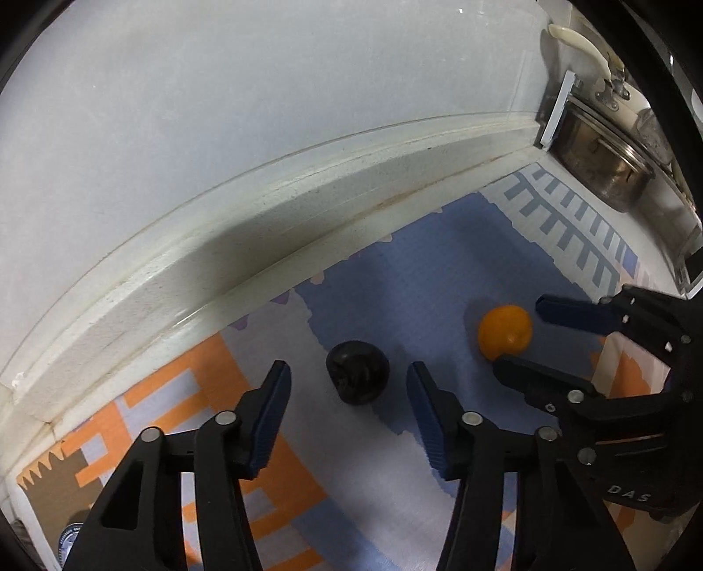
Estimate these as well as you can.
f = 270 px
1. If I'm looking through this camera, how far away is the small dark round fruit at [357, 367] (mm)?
113 mm.
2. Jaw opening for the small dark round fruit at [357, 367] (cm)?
2.6 cm.
